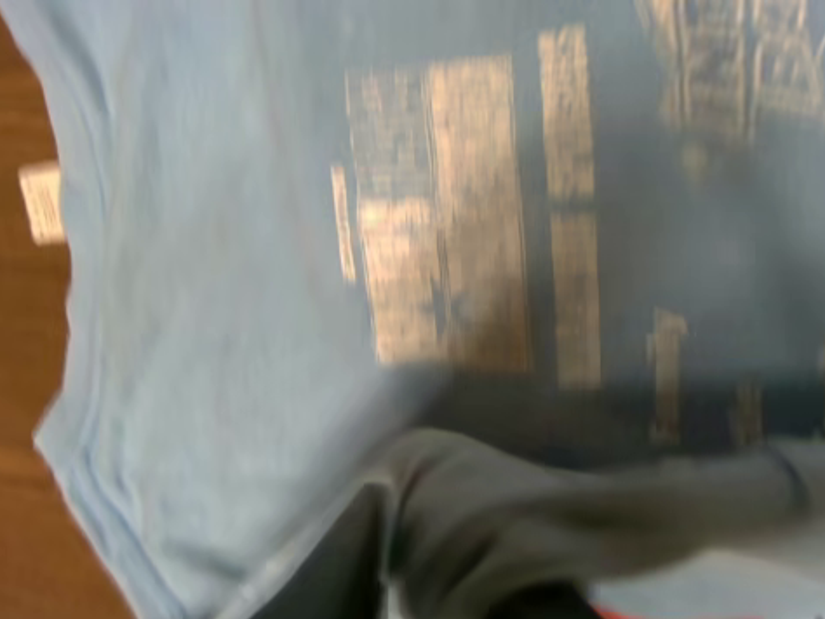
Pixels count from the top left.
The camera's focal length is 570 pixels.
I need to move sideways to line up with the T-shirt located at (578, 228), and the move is 40mm to the right.
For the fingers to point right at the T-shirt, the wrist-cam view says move up.
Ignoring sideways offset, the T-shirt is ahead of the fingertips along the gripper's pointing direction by 79mm.
